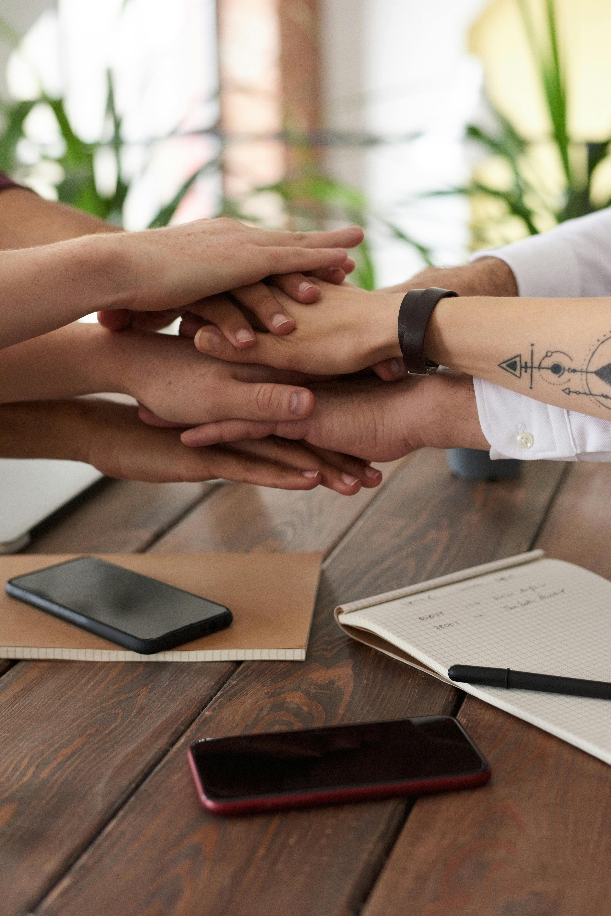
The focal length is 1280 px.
depth at the black smartphone located at column 334, row 765 (centimeters)	61.8
the black smartphone located at column 334, row 765 max extent (centimeters)	13.9
object width the black leather bracelet located at column 418, row 327 (centimeters)	1.8
est. distance the black leather bracelet located at column 418, row 327 to the black smartphone located at column 334, row 765 (centimeters)	29.0
the black leather bracelet located at column 418, row 327 observed depth (centimeters)	78.8
